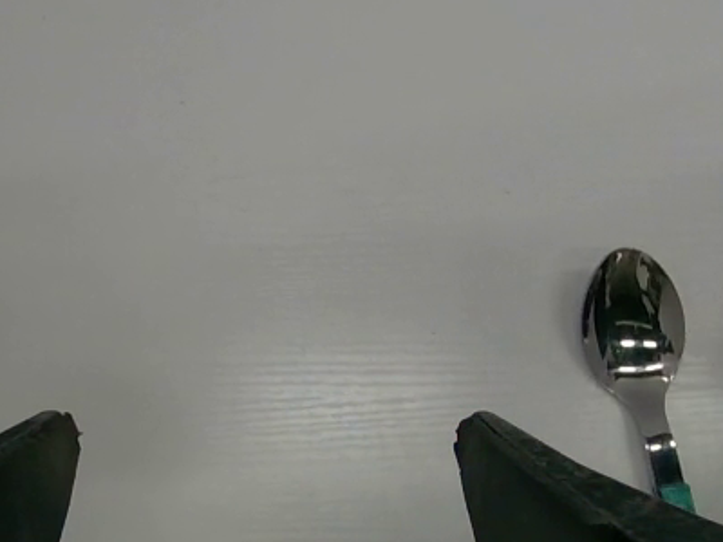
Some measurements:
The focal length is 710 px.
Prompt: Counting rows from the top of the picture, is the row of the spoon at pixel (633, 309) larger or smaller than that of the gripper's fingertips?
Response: The row number is smaller for the spoon at pixel (633, 309).

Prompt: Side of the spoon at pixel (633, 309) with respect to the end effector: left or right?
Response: Right!

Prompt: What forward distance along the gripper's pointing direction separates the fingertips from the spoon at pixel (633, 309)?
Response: 10.4 centimeters along the approach axis.

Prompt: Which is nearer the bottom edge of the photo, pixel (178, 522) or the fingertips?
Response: Pixel (178, 522) is nearer the bottom of the photo than the fingertips.

